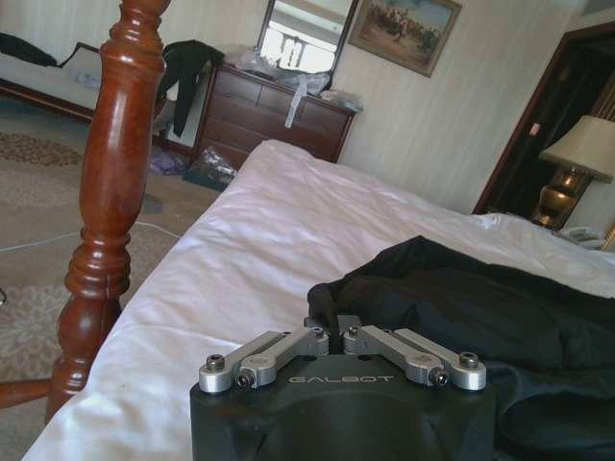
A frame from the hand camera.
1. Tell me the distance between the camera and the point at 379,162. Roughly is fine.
3.7 meters
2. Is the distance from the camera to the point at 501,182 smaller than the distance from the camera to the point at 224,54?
no
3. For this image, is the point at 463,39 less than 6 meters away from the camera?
yes
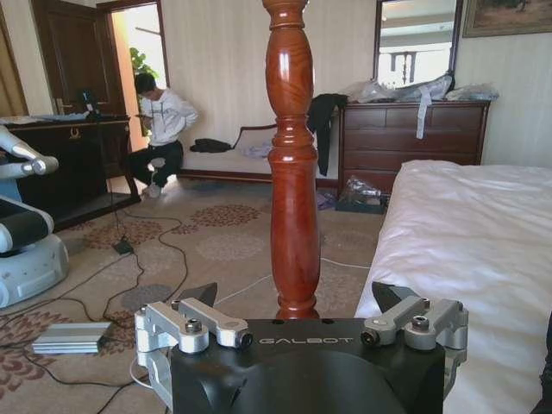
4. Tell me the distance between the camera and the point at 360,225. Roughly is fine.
2.6 meters
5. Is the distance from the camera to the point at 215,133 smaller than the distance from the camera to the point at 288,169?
no
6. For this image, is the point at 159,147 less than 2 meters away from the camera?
no
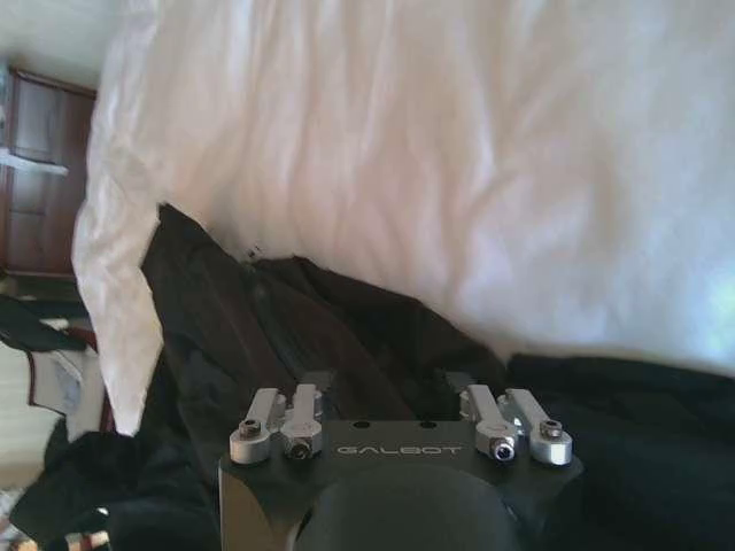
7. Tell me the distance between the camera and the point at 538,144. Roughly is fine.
0.2 meters
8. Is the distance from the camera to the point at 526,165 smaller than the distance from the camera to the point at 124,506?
yes
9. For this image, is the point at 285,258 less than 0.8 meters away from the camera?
yes
